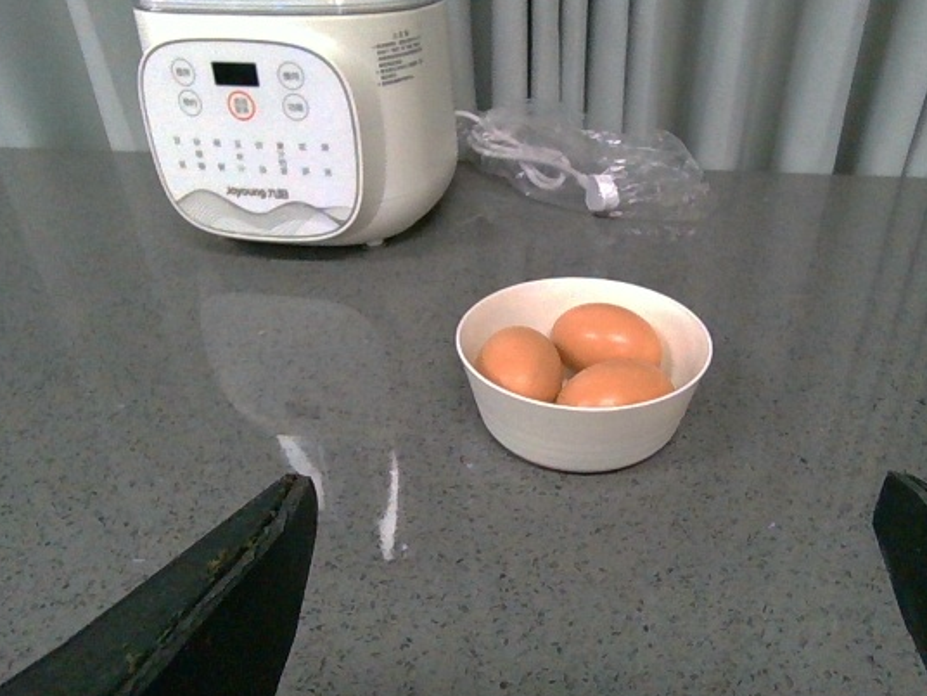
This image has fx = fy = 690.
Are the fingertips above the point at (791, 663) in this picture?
yes
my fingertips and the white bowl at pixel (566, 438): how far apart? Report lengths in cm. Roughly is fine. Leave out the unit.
19
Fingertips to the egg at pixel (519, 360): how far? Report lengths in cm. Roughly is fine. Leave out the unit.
21
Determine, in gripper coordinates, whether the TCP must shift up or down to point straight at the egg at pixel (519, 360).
down
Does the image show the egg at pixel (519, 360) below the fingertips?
no
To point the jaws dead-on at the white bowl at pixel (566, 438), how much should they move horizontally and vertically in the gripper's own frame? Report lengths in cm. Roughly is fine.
right by 1, down by 11
